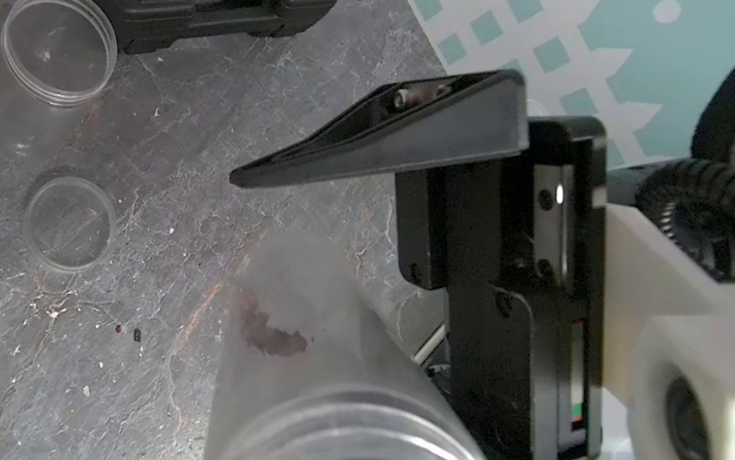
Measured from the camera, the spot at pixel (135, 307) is 393 millimetres away.
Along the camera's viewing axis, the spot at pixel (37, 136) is 365 millimetres out.
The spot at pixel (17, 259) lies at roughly 340 millimetres from the camera.
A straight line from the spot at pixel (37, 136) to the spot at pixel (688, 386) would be 391 millimetres long.
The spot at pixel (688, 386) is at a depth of 129 millimetres.
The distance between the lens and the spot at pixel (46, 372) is 340 millimetres.
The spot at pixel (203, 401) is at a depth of 417 millimetres.
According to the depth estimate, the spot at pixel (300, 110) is 549 millimetres from the camera.
